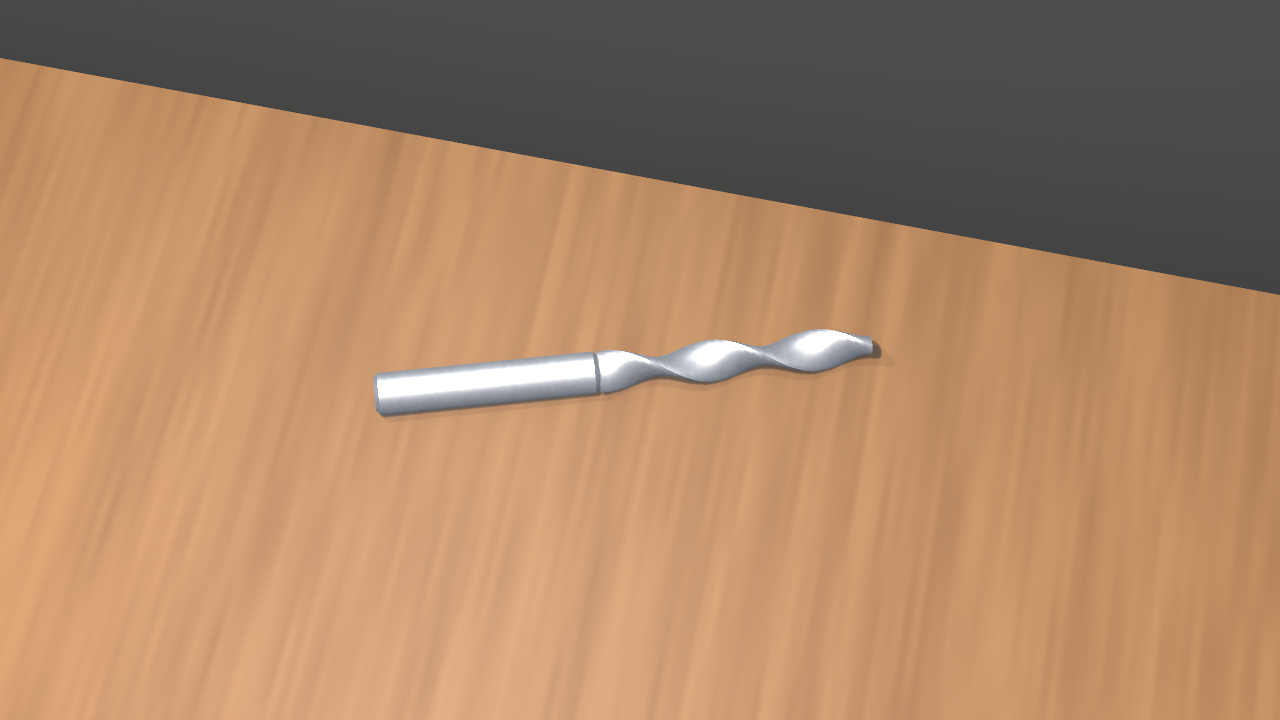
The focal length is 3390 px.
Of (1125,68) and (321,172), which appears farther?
(321,172)

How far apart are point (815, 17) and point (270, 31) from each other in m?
0.095

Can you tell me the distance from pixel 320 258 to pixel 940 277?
101 millimetres

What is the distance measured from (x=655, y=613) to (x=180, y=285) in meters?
0.100

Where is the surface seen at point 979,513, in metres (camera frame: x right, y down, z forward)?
(0.052, 0.024, 0.522)

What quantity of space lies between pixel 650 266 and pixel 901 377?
0.046 meters

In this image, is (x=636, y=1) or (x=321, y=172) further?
(x=321, y=172)

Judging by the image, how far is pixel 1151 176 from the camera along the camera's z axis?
53.2cm

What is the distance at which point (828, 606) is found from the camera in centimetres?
51.3

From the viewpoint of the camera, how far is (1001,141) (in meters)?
0.535

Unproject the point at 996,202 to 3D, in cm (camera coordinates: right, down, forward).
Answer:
(5.7, -2.5, 54.7)

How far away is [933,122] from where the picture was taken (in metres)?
0.535

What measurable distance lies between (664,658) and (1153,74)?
115mm

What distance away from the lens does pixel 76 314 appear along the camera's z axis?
54.9cm

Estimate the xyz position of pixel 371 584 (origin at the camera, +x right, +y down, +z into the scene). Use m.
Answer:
(-0.041, 0.034, 0.517)

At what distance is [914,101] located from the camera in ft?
1.747

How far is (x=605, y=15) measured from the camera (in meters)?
0.535

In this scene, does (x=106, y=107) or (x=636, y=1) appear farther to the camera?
(x=106, y=107)

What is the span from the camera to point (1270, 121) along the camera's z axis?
0.516 m

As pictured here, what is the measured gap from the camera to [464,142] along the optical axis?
569 millimetres

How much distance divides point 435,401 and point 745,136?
0.221ft
